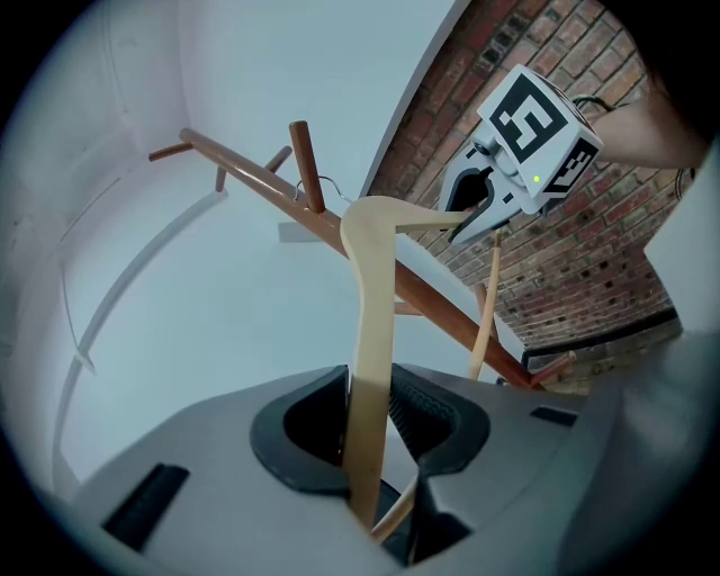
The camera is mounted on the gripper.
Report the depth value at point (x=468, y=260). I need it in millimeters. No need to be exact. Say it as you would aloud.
six hundred seventy millimetres
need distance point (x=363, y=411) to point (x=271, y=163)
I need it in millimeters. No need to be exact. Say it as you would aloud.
two hundred ninety-three millimetres
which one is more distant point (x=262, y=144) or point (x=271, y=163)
point (x=262, y=144)
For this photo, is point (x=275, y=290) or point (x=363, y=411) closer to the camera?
point (x=363, y=411)
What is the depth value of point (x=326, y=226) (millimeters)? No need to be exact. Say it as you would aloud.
one hundred seventy-one millimetres
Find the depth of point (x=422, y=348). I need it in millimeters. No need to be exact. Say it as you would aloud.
six hundred seventy-six millimetres
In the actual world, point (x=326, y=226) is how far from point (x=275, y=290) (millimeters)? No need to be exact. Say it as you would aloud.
five hundred eighty-six millimetres
